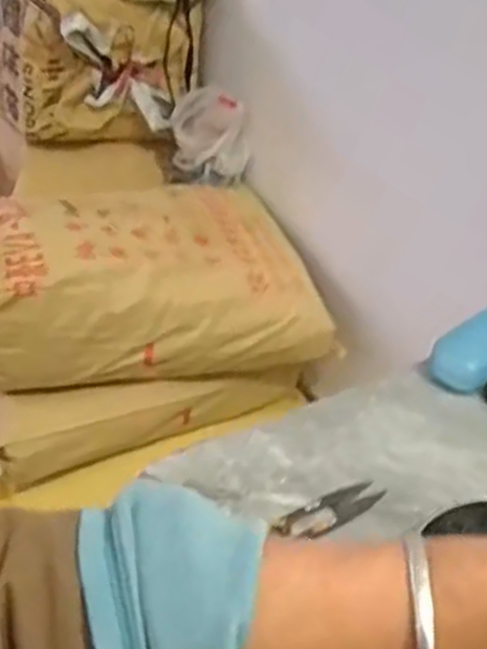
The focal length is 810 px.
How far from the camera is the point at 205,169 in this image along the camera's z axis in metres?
1.628

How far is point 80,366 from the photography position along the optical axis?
49.86 inches

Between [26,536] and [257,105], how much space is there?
1418 mm

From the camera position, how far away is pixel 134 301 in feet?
4.089

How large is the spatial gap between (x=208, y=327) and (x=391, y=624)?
3.547ft

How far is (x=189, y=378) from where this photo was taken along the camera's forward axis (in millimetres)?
1347

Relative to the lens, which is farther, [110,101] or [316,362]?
[110,101]

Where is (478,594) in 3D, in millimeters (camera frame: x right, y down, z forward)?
(62, 72, 215)

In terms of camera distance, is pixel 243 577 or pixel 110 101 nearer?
pixel 243 577

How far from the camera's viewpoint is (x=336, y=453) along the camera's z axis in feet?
1.907

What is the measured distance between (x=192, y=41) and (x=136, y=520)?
1.484m

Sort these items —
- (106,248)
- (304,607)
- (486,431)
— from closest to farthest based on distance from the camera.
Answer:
(304,607), (486,431), (106,248)

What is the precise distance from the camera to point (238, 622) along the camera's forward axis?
0.227m

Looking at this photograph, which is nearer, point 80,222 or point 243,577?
point 243,577

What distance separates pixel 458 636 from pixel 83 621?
0.109 metres

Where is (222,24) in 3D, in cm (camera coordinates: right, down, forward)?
(-4.2, -57.6, 160.4)

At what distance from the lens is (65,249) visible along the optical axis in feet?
4.075

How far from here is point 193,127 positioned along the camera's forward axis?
1.578 meters

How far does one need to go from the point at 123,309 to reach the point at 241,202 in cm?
38.8

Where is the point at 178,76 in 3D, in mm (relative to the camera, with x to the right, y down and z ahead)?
(-129, -485, 1628)

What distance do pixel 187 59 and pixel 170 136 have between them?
15.0 cm

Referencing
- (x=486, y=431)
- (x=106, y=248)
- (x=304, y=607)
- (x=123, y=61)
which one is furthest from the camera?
(x=123, y=61)

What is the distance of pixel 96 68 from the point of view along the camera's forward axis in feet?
5.049
